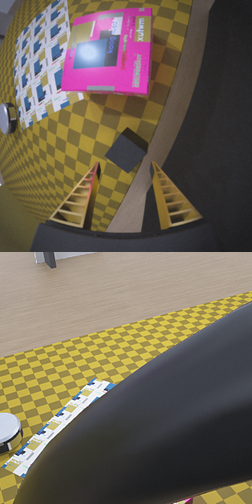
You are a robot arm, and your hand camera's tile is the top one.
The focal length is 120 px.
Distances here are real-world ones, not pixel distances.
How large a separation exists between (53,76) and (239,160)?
422 millimetres

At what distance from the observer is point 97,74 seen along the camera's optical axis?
9.6 cm

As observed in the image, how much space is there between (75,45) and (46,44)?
5.79 inches

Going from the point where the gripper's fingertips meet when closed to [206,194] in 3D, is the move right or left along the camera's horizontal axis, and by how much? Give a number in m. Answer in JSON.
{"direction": "right", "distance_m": 0.227}

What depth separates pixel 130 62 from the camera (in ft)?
0.290

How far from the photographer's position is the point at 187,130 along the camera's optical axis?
0.605 meters

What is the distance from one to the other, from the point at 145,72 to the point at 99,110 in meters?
0.092

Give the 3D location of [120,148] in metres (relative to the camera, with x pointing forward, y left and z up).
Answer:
(0.125, 0.006, -0.025)

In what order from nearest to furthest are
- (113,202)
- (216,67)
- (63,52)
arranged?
(63,52) < (113,202) < (216,67)

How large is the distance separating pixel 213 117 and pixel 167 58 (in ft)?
1.206

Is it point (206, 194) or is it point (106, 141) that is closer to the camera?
point (106, 141)

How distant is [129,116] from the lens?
0.152 meters

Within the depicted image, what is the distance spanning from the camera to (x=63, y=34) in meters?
0.148

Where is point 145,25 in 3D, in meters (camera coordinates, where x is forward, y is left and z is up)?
(0.078, -0.018, 0.090)

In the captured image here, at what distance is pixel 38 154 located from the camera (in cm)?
21.2

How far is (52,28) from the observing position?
0.149m

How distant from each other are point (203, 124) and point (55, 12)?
2.037 ft

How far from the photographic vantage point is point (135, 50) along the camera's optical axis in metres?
0.086

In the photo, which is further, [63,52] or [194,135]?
[194,135]

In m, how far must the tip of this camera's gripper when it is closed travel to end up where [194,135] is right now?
0.487

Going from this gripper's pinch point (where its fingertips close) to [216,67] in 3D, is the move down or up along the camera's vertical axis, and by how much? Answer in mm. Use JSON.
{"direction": "up", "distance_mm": 321}

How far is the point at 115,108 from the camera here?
15.4 cm

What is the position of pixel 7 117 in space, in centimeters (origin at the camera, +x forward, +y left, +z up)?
(18.1, 28.6, 2.1)

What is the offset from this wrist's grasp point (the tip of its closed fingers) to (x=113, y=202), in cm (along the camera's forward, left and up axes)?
(6.8, 2.3, -10.0)

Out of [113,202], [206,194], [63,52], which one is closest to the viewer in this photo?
[63,52]

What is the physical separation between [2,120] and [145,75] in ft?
1.145
